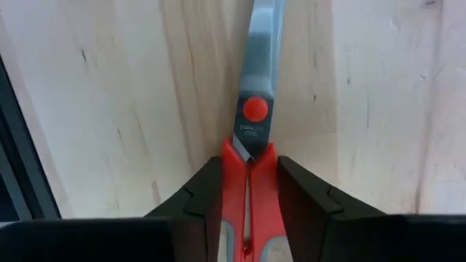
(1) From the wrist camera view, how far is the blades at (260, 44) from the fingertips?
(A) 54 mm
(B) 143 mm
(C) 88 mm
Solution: (A) 54 mm
